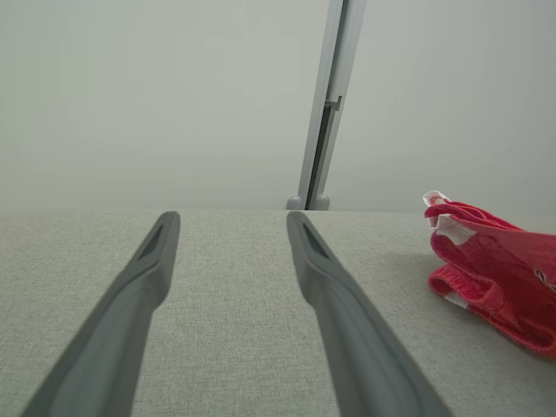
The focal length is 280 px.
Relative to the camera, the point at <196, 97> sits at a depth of 66.1 cm.
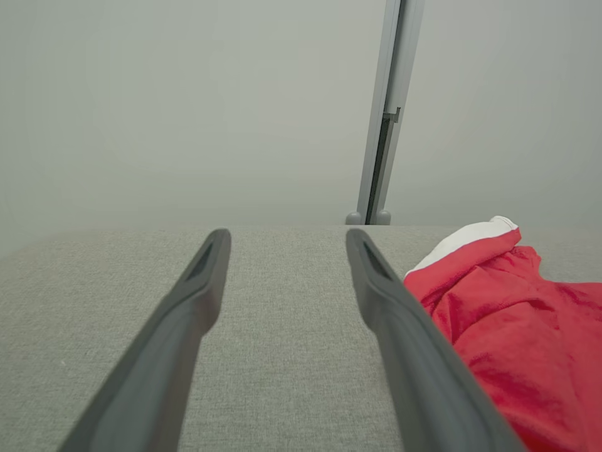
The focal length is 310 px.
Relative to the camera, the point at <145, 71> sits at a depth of 65.8 cm.
